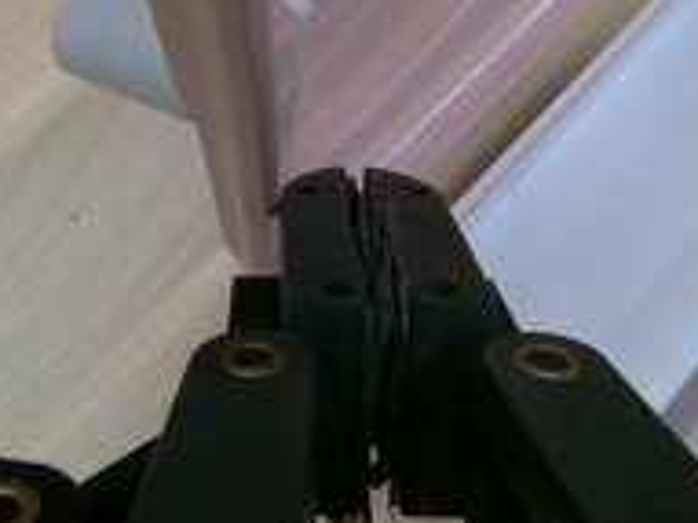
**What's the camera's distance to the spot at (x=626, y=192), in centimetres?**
approx. 21.8 cm

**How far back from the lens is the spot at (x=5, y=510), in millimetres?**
approx. 61 mm

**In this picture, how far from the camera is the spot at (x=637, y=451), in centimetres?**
approx. 6.4 cm

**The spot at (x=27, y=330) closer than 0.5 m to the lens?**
yes

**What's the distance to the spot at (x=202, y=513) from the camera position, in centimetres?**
approx. 5.6 cm

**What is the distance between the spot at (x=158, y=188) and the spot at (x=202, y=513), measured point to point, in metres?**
approx. 0.274 m

